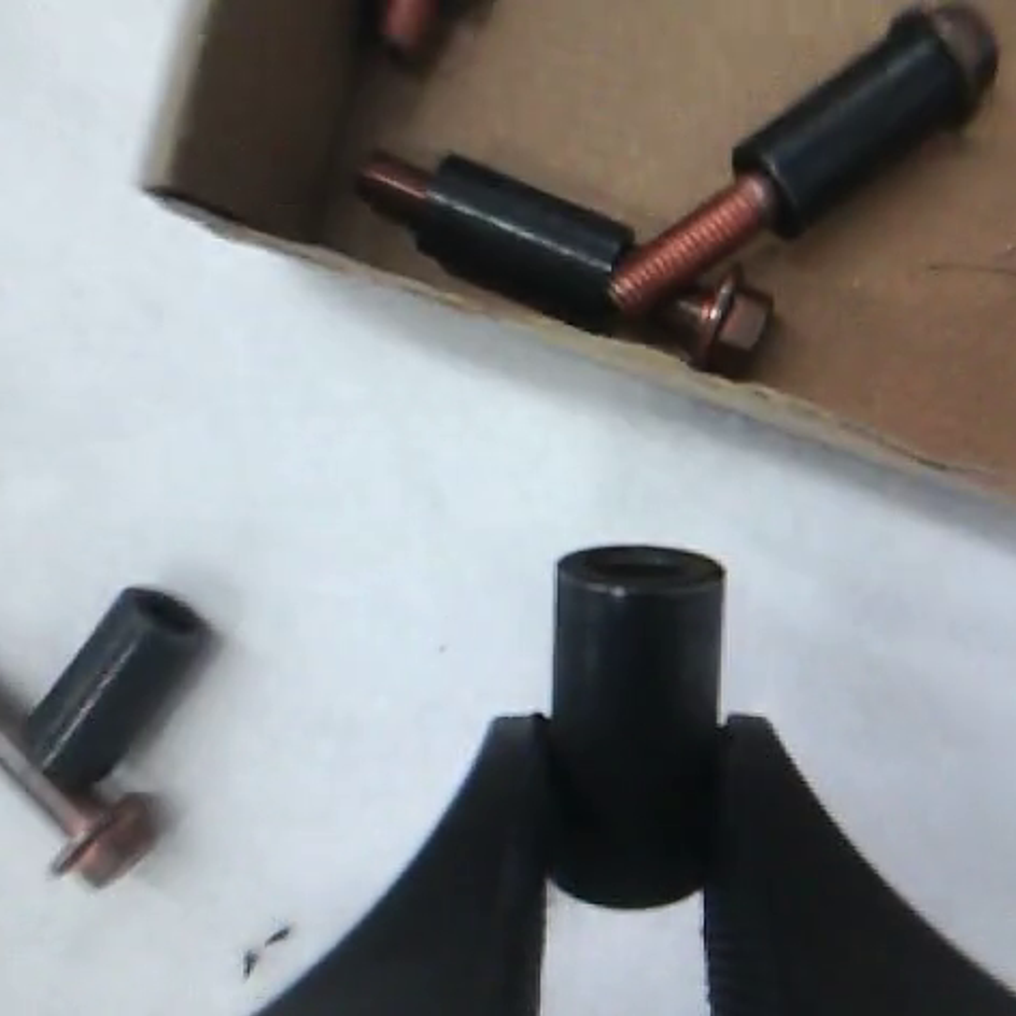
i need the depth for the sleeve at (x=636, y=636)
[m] The sleeve at (x=636, y=636) sits about 0.106m away.
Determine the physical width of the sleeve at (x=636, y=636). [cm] roughly 1.8cm
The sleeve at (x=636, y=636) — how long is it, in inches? It measures roughly 1.5in.
